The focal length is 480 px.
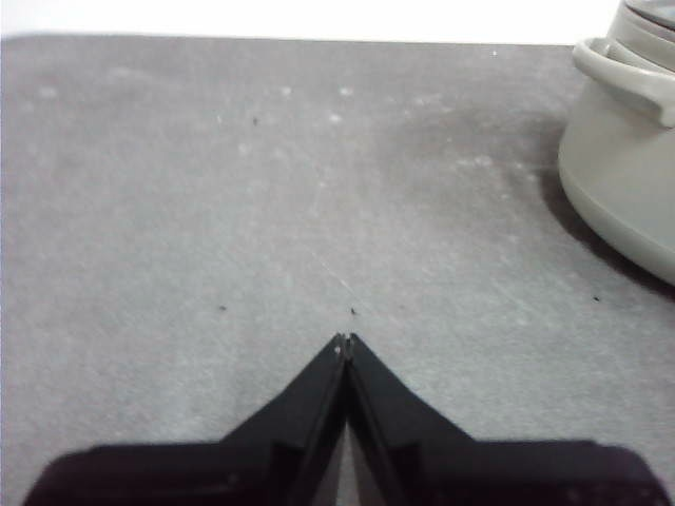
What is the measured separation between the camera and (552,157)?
16.91 inches

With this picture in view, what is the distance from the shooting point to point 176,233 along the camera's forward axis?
1.048 ft

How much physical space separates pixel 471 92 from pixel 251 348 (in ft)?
1.392

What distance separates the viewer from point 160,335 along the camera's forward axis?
0.831 feet

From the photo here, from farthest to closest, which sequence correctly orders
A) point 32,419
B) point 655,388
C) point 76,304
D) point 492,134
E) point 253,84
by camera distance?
point 253,84 → point 492,134 → point 76,304 → point 655,388 → point 32,419

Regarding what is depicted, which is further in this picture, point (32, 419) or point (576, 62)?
point (576, 62)

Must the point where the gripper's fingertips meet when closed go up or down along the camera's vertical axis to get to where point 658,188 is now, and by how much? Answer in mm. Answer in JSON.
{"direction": "up", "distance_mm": 63}

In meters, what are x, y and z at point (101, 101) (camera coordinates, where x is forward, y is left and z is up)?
(0.476, 0.241, 0.150)

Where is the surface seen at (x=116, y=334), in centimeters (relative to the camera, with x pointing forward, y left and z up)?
(25.2, 12.0, -4.3)

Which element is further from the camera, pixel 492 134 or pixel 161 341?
pixel 492 134

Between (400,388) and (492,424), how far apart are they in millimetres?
147

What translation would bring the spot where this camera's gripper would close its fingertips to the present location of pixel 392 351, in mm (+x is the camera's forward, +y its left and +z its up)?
(120, -25, -25)

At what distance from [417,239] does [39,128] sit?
1.148ft

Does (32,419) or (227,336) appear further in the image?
(227,336)

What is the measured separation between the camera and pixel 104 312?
26.4 centimetres

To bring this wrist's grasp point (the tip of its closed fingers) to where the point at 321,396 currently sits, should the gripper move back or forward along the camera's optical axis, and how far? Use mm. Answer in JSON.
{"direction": "back", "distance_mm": 39}

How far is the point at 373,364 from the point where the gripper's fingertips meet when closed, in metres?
0.024

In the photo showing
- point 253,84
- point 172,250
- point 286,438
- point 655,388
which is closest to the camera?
point 286,438

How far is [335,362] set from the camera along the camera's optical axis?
4.35 inches

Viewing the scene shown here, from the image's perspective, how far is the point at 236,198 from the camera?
35.4 cm

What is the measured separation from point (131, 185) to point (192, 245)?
92 mm

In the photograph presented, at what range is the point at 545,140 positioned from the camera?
1.496 feet

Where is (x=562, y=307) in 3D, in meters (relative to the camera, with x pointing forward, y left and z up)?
(0.285, -0.129, -0.032)

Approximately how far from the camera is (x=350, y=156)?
41.5 centimetres

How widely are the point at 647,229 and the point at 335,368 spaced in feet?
0.808

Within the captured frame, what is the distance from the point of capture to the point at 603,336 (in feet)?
0.881

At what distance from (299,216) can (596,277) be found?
201mm
